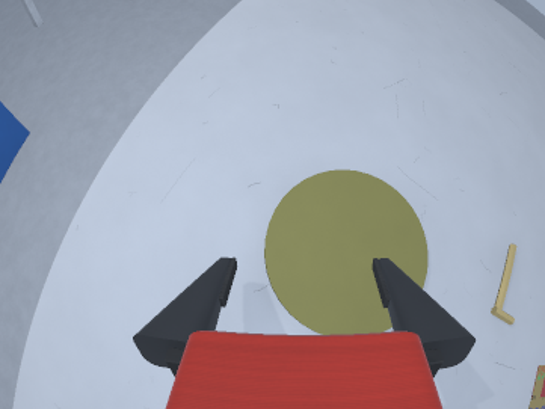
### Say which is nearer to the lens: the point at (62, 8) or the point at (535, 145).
the point at (535, 145)

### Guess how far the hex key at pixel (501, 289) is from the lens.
about 152 millimetres

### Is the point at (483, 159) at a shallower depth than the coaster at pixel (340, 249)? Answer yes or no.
no

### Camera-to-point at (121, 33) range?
about 1181 millimetres

